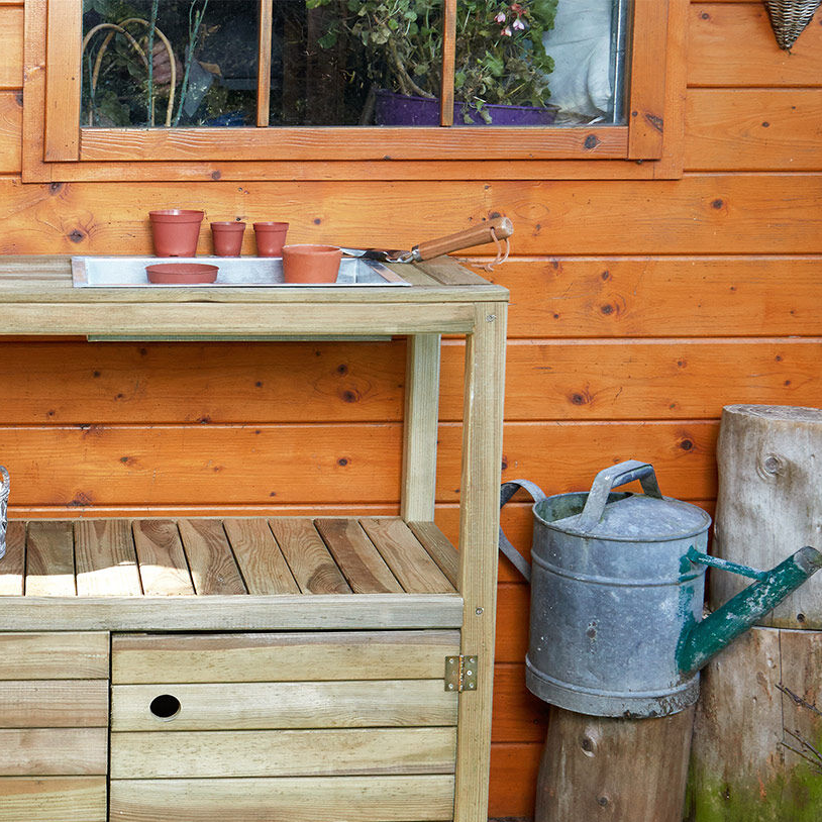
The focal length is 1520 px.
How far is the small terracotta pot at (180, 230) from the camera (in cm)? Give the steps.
Edges: (148, 215), (205, 215)
Actual span ≈ 11.6 cm
Span in pixels = 205 - 148 = 57 px
Distance from the camera = focal length * actual span / span in pixels = 1520 * 11.6 / 57 = 309.3 cm
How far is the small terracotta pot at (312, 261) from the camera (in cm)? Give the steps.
Edges: (282, 260), (341, 261)
Actual span ≈ 11.1 cm
Span in pixels = sqrt((341 - 282)^2 + (261 - 260)^2) = 59 px
Distance from the camera = focal length * actual span / span in pixels = 1520 * 11.1 / 59 = 286.0 cm
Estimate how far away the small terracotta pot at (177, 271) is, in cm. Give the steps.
Edges: (145, 271), (218, 271)
Actual span ≈ 14.2 cm
Span in pixels = 218 - 145 = 73 px
Distance from the camera = focal length * actual span / span in pixels = 1520 * 14.2 / 73 = 295.7 cm
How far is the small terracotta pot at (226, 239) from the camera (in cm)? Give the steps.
Edges: (228, 221), (228, 256)
Actual span ≈ 7.2 cm
Span in pixels = 256 - 221 = 35 px
Distance from the camera = focal length * actual span / span in pixels = 1520 * 7.2 / 35 = 312.7 cm
